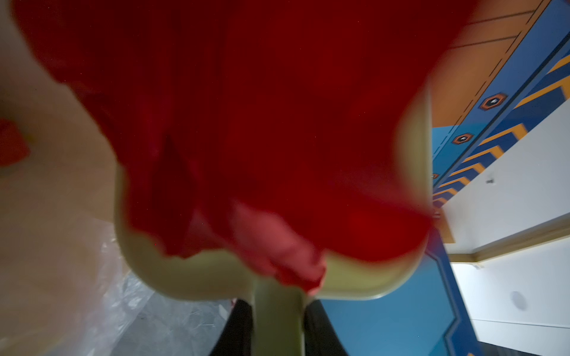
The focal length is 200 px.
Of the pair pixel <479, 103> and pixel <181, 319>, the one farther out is pixel <181, 319>.
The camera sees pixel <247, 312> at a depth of 0.07 m.
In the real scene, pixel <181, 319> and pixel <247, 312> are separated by 0.62 m, point to point.
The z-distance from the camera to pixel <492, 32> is 0.33 m.
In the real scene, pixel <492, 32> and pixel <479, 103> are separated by 0.17 m, point to point.
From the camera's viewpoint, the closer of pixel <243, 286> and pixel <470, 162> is pixel <243, 286>.
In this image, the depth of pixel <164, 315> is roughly 0.48 m.
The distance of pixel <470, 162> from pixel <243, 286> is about 0.82 m.
